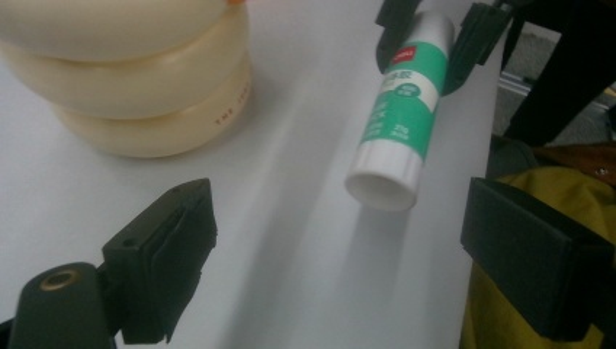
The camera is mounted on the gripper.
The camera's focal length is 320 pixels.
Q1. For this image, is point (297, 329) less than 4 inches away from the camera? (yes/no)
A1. no

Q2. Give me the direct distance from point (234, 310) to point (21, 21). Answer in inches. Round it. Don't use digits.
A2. five inches

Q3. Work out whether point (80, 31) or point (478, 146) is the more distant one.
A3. point (478, 146)

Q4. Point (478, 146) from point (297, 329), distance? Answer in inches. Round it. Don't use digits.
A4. six inches

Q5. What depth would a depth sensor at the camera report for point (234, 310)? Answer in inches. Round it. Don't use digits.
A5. six inches

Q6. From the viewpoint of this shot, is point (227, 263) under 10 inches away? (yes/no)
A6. yes

